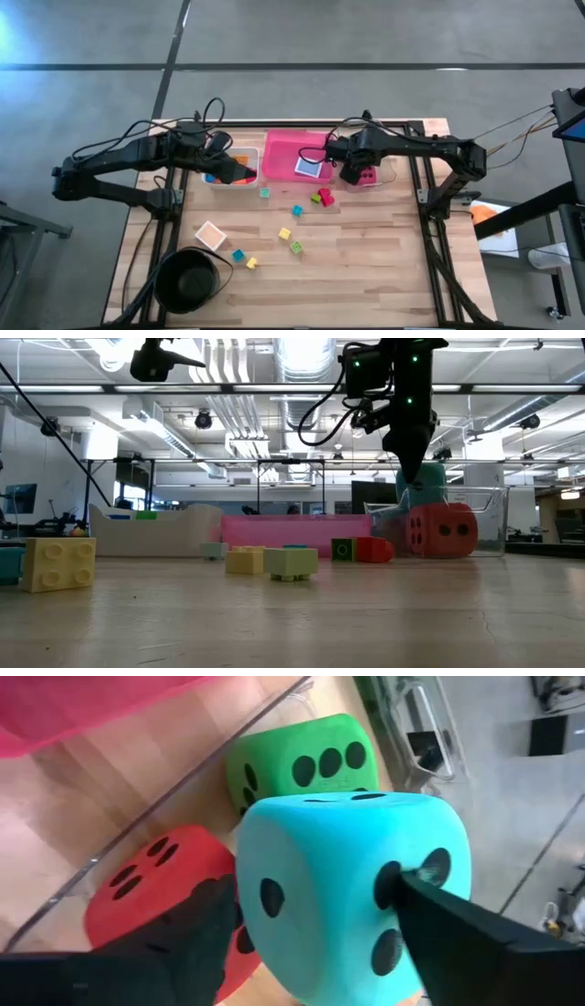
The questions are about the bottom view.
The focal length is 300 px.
Compared with the jaws, the red die @ (147,886) is off to the left.
In the eye-in-hand camera, the up/down gap between the gripper's aim and the teal die @ (338,886) is 8 millimeters up.
Right now, the green die @ (301,763) is 81 millimeters from the gripper tips.
To be in line with the teal die @ (338,886), the fingertips should slide 5 millimeters right.
